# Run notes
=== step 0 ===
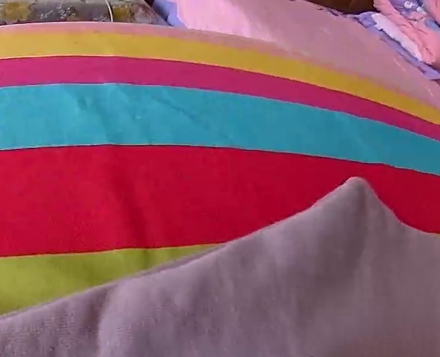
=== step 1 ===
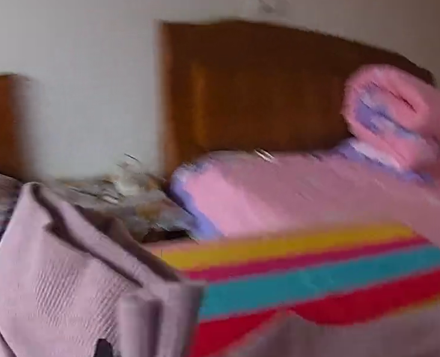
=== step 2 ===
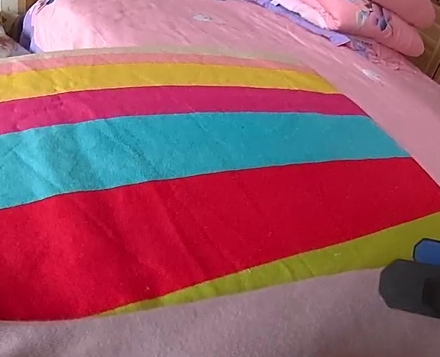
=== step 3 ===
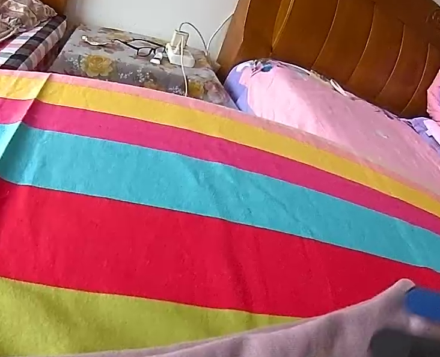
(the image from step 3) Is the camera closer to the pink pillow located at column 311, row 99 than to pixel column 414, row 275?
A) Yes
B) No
B) No

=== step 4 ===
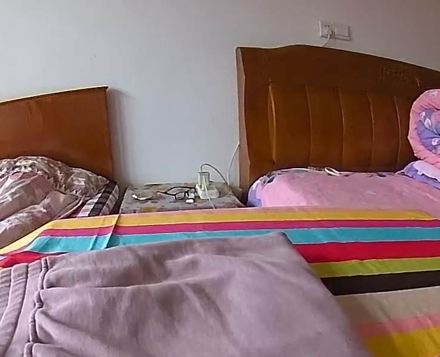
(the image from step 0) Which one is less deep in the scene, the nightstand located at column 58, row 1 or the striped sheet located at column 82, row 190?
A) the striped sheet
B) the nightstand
A) the striped sheet

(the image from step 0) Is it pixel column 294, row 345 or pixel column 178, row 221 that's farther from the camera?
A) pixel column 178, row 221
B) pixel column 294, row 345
A) pixel column 178, row 221

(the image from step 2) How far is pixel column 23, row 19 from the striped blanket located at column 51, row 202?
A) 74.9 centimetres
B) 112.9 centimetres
B) 112.9 centimetres

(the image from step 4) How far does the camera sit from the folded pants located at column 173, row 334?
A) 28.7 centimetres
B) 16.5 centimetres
A) 28.7 centimetres

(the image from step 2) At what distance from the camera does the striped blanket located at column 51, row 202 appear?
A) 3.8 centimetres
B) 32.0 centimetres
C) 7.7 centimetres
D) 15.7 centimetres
D) 15.7 centimetres

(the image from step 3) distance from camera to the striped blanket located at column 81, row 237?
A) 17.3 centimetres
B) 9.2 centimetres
A) 17.3 centimetres

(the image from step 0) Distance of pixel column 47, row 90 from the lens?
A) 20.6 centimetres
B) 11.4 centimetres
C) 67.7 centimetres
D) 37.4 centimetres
A) 20.6 centimetres

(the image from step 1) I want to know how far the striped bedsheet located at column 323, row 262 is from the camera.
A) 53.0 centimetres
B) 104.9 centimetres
A) 53.0 centimetres

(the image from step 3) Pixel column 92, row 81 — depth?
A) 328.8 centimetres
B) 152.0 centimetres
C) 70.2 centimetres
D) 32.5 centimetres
D) 32.5 centimetres

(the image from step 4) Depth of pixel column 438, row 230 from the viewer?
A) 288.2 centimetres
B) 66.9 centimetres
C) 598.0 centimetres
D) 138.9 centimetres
B) 66.9 centimetres

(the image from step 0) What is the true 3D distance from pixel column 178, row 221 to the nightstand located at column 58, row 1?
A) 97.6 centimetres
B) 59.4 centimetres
A) 97.6 centimetres

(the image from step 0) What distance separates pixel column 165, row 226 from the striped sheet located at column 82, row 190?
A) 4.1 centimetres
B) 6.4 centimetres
A) 4.1 centimetres

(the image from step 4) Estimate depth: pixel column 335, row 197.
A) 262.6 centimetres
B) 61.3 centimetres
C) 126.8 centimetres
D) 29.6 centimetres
C) 126.8 centimetres

